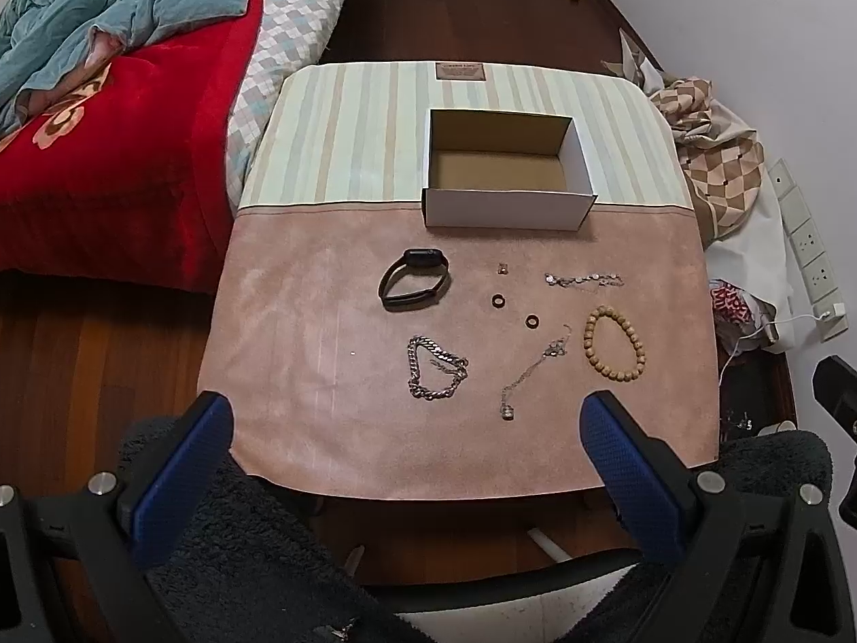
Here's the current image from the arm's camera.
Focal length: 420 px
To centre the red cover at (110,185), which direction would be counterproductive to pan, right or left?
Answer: right
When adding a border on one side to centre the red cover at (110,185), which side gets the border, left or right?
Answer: left
